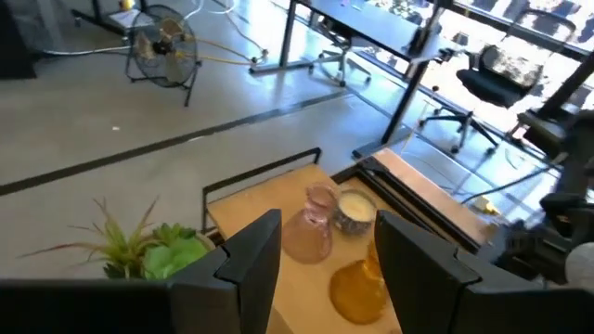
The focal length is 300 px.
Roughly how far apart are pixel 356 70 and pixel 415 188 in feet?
9.220

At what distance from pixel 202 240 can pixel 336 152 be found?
1.962 m

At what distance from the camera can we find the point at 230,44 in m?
3.197

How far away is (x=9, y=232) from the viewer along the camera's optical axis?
1337 millimetres

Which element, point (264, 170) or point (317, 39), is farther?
point (317, 39)

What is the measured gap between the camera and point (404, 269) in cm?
8.2

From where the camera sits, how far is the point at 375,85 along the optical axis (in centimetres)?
322.4

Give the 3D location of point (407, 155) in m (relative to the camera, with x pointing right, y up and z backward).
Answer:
(0.868, 0.117, -2.406)

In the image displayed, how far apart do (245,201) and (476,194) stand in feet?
7.496

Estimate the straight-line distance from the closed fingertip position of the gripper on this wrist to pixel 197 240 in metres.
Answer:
0.290

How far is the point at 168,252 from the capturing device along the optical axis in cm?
32.8

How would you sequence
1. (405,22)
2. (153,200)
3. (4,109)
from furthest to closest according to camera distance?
(405,22), (4,109), (153,200)

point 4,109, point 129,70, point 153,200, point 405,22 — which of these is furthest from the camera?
point 129,70

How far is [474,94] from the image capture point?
253.3 centimetres

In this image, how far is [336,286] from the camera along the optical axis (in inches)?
13.66

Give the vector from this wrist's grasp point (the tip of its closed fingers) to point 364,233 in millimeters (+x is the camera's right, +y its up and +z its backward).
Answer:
(80, -69, -309)

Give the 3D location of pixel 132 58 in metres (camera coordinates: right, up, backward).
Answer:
(-1.458, 0.967, -2.593)

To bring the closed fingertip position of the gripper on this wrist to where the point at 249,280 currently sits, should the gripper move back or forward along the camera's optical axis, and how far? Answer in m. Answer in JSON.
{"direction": "back", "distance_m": 0.045}

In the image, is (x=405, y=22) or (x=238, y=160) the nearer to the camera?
(x=238, y=160)

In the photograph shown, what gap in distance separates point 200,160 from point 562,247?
71.44 inches

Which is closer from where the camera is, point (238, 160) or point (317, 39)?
point (238, 160)

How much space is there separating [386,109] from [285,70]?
111.5cm

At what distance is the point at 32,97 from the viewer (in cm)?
202.3

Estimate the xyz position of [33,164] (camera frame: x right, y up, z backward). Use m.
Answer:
(-1.458, 0.029, -1.629)

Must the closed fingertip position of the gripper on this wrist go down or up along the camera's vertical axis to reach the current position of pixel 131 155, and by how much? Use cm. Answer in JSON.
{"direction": "up", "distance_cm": 10.9}

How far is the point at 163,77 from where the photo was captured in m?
2.408

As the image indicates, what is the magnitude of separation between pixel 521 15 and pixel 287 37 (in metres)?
2.073
